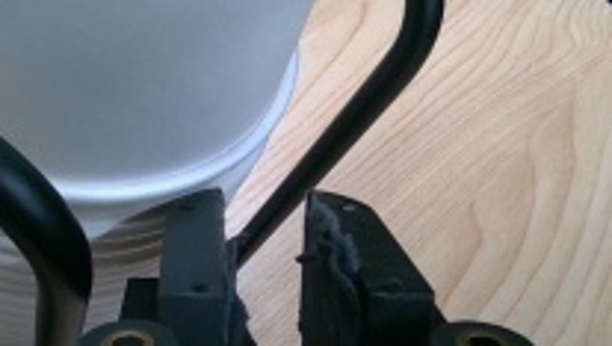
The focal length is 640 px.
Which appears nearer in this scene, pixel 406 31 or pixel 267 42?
pixel 267 42

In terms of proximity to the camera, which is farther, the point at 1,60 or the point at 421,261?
the point at 421,261

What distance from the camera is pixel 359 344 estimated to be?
0.08 m

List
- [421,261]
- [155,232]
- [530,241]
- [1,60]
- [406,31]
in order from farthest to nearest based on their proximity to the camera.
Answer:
[530,241] > [421,261] > [406,31] > [155,232] > [1,60]

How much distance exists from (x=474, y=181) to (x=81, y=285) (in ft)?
0.78

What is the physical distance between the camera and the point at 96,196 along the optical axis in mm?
80

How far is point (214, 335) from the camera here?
0.07 metres

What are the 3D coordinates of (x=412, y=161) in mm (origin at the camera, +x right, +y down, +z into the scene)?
(42, -4, 271)

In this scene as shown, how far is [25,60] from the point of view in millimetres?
68

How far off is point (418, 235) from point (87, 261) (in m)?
0.20

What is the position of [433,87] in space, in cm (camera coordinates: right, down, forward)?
(5.5, -3.7, 30.2)

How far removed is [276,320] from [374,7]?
6.75 inches

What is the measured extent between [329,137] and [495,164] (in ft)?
0.57

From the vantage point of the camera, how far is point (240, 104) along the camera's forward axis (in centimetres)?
8.5

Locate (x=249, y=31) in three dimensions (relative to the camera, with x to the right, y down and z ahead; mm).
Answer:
(-8, -18, 85)

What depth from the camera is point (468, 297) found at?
9.65 inches

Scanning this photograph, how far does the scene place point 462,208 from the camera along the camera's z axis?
26.8 cm

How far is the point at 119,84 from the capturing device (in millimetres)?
75

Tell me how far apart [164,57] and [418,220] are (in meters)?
0.19

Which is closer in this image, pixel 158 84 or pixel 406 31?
pixel 158 84

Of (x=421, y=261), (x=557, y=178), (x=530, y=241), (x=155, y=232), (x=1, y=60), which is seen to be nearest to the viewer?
(x=1, y=60)

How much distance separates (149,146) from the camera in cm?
7.9
